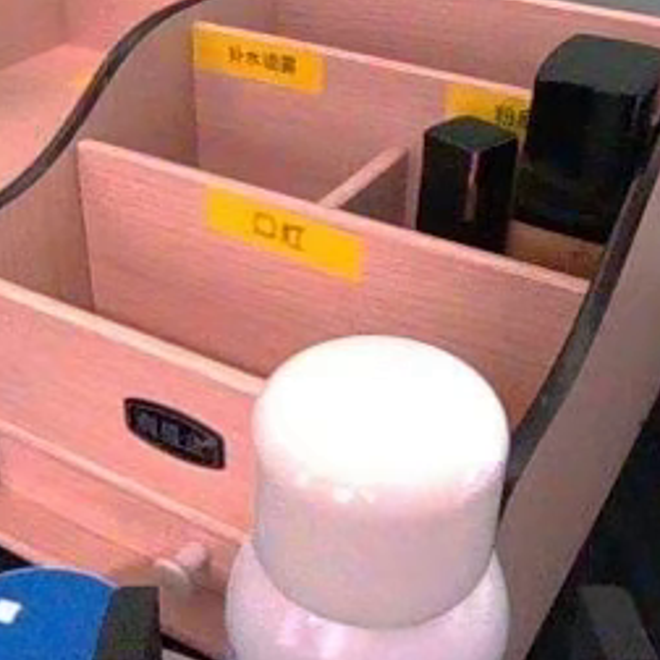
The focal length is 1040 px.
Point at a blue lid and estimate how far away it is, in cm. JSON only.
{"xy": [22, 632], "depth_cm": 21.7}
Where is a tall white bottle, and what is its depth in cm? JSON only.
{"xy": [365, 587], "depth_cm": 13.4}
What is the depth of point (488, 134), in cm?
27.3
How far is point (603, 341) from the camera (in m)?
0.243
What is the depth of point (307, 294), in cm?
28.7
